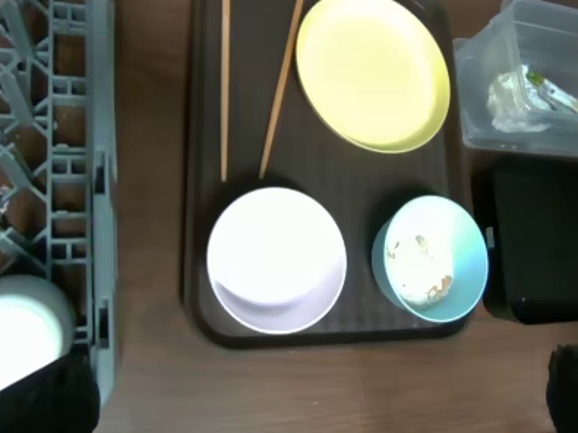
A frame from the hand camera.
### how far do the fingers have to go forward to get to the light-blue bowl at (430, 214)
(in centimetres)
36.4

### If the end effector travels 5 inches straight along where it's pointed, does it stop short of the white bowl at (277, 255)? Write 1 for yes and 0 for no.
1

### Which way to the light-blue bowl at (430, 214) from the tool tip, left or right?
right

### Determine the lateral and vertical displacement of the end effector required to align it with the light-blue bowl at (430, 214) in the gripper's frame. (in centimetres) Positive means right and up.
(11.8, -14.9)

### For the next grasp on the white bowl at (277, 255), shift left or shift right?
left

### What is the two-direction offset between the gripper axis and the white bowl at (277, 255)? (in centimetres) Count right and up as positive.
(-3.4, -15.7)

